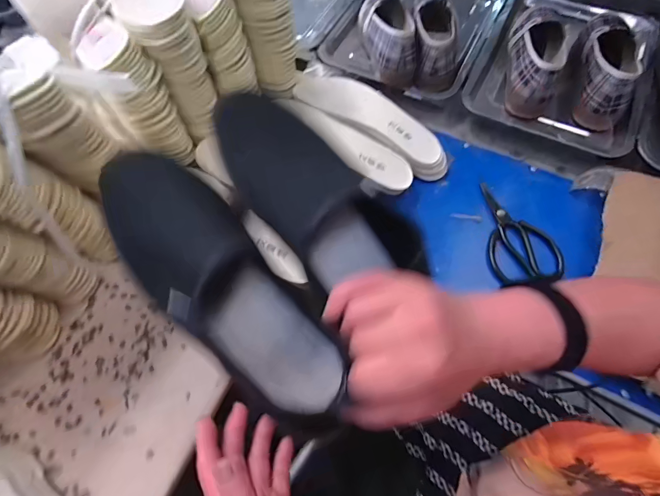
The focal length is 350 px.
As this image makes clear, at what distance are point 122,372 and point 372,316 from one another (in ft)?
1.225

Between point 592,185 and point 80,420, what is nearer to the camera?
point 80,420

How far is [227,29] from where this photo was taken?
1.475 feet

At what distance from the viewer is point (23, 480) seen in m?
0.370

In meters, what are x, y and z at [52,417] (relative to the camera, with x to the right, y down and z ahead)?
(-0.318, 0.194, 0.412)

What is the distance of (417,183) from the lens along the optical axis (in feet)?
1.835

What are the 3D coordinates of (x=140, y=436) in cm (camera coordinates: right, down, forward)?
(-21.4, 21.3, 40.4)

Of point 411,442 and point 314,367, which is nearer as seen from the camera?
point 314,367

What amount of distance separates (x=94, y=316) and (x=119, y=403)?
0.117 m

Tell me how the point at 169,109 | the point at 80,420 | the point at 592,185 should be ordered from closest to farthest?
1. the point at 80,420
2. the point at 169,109
3. the point at 592,185

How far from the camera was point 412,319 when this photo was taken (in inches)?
7.42

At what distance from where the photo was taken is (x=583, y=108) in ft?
1.765

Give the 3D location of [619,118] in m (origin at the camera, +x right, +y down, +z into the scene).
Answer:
(0.449, -0.202, 0.524)

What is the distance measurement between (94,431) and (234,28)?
51.8 centimetres

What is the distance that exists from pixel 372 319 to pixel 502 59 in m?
0.652

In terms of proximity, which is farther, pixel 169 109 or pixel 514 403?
pixel 169 109

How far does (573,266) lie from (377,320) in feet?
1.399

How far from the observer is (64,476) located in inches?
15.22

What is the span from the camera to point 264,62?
515 mm

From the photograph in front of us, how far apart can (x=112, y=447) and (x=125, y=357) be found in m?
0.096

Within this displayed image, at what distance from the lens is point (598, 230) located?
0.488 metres

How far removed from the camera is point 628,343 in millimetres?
276

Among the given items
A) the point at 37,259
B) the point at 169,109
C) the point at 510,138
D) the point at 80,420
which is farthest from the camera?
the point at 510,138
